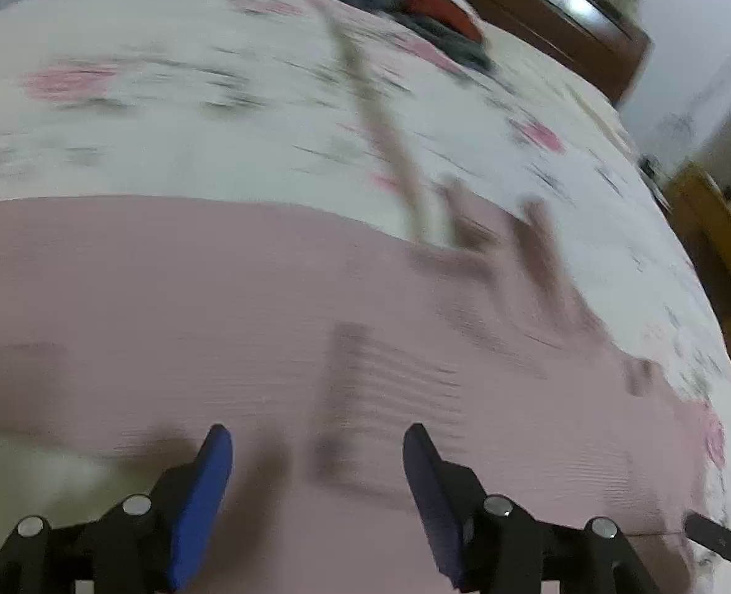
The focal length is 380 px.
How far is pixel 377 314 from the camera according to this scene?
213mm

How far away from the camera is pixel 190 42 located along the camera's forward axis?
0.342m

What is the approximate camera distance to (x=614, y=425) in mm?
251

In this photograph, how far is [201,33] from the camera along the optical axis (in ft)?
1.195

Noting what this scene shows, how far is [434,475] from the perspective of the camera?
8.9 centimetres

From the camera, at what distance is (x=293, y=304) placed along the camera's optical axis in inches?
7.47

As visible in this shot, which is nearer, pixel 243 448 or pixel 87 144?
pixel 243 448

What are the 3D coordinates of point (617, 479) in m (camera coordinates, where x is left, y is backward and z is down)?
(-0.199, -0.218, 0.128)

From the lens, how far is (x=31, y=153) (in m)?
0.172

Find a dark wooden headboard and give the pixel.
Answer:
[557, 1]

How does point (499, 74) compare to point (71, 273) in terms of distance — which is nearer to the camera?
point (71, 273)

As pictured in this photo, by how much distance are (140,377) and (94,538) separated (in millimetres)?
92

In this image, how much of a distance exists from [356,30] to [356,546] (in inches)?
27.59

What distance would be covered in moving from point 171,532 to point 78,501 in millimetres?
76

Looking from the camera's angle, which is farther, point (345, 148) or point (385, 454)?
point (345, 148)

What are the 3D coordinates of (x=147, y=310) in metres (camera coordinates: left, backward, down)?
(0.098, -0.153, 0.004)

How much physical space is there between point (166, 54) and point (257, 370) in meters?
0.374

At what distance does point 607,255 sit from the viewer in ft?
1.375
